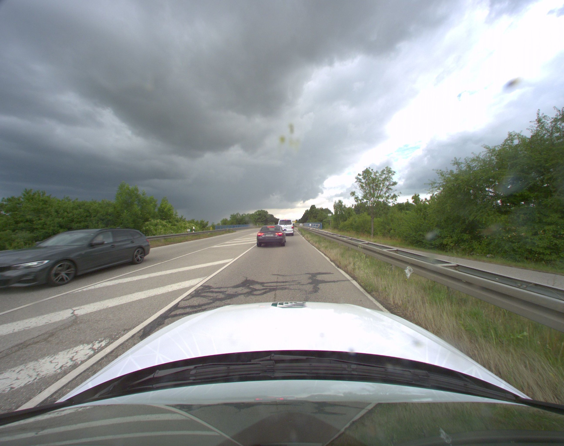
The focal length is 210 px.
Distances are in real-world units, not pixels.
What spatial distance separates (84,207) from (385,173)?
23985 mm

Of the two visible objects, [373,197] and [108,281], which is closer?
[108,281]

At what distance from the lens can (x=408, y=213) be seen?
13061 millimetres

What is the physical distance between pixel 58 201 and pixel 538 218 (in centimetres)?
2680

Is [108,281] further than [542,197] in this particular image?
No

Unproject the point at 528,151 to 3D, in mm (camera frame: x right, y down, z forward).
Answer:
(8044, -2282, 6987)

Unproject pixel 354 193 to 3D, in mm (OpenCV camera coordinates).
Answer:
(6649, -2767, 20564)

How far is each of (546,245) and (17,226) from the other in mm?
27044

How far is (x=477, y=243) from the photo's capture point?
9.41 meters

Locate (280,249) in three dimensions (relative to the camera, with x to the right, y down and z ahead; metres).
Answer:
(-0.30, 1.56, 12.02)

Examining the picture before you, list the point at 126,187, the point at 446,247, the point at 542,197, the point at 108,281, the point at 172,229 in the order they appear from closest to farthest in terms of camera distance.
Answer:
1. the point at 108,281
2. the point at 542,197
3. the point at 446,247
4. the point at 126,187
5. the point at 172,229

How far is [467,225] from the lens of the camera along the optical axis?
1053 cm

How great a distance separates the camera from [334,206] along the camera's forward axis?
110 feet

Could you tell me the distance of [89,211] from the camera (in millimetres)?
16250

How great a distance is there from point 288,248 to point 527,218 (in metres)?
9.89

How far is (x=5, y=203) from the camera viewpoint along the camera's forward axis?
14751 millimetres

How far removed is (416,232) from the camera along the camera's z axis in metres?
11.7

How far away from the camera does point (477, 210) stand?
8622mm

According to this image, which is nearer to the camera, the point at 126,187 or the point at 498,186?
the point at 498,186

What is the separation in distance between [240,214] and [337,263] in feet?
203

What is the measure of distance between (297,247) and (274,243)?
57.1 inches

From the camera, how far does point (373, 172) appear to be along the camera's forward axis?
1760cm

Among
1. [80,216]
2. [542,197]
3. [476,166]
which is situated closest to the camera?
[542,197]
